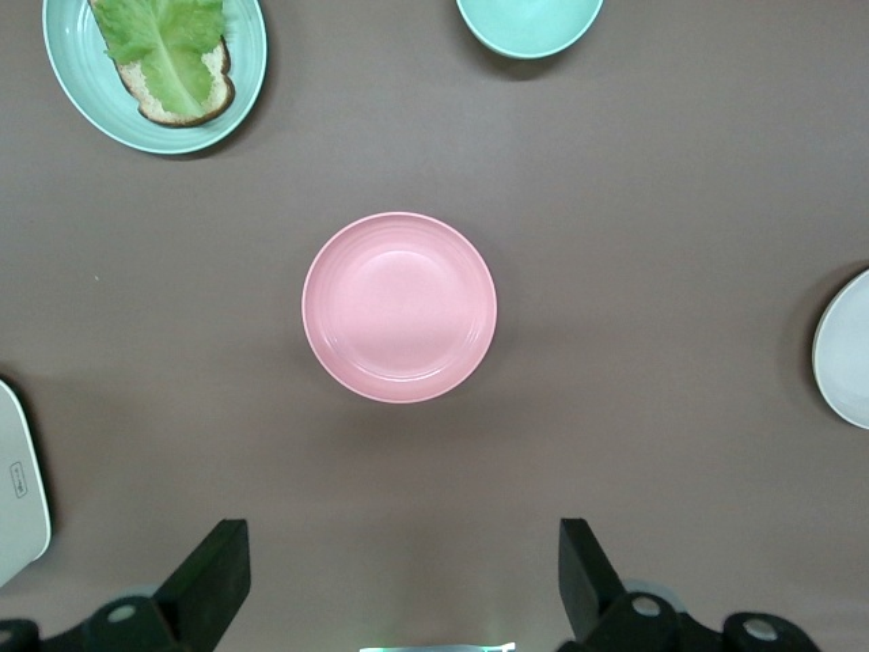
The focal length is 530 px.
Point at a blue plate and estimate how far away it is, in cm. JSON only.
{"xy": [518, 27], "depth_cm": 48.8}
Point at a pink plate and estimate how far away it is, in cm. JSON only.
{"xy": [399, 304], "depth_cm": 55.5}
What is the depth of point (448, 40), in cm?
50.2
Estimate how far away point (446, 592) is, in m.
0.636
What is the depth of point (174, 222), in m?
0.532
